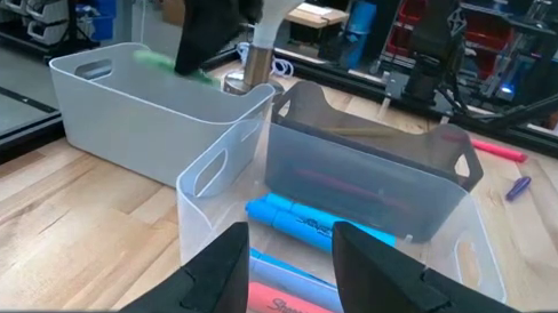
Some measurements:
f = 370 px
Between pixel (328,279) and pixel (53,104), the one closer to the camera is pixel (328,279).
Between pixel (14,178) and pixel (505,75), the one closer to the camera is pixel (14,178).
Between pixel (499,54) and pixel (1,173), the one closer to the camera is pixel (1,173).
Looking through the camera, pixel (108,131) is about 33.7 cm away.
